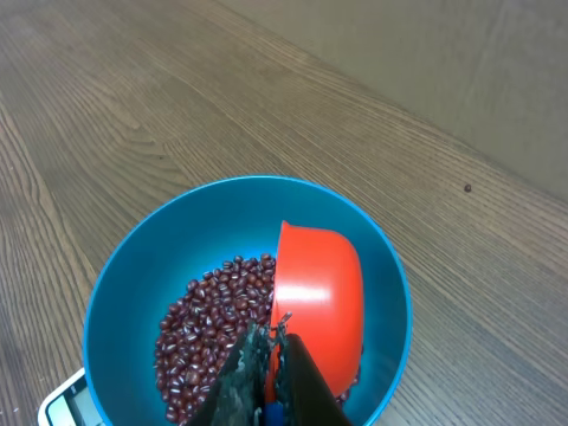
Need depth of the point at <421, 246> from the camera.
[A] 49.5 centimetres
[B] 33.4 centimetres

B

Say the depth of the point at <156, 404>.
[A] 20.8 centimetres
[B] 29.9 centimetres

A

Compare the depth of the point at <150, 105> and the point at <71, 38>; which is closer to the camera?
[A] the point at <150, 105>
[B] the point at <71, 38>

A

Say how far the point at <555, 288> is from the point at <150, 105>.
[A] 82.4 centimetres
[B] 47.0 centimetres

B

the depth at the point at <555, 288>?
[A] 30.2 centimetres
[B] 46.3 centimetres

A

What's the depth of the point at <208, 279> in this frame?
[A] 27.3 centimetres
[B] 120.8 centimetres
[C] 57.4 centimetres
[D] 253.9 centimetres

A

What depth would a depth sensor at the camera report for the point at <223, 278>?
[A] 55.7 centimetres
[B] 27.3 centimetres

B

